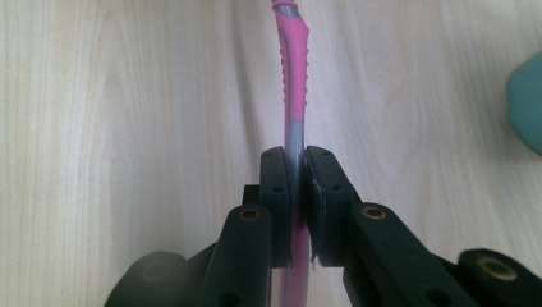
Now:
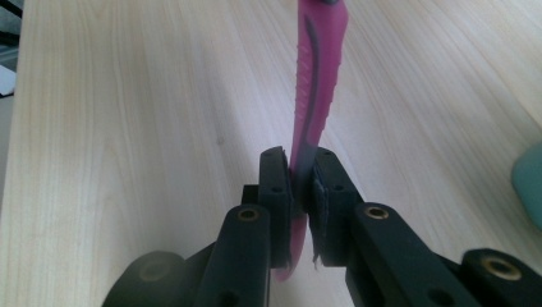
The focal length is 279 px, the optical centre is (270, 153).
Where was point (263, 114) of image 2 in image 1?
out of view
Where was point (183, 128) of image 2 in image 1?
out of view
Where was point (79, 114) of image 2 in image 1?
out of view
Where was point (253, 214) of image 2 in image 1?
on the gripper
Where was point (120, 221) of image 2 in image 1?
[120, 40]
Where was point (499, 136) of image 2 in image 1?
[515, 38]
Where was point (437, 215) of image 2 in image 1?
[426, 98]
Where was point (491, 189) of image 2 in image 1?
[485, 86]
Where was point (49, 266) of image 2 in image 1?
[48, 67]
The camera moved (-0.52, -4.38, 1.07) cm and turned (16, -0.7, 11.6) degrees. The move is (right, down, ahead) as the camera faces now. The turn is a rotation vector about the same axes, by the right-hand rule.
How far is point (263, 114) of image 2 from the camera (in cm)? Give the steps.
Same point in image 1: out of view, so can't triangulate
Depth by eye ≈ 20.6 cm
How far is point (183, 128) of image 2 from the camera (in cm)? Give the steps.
Same point in image 1: out of view, so can't triangulate
Depth by eye ≈ 20.3 cm
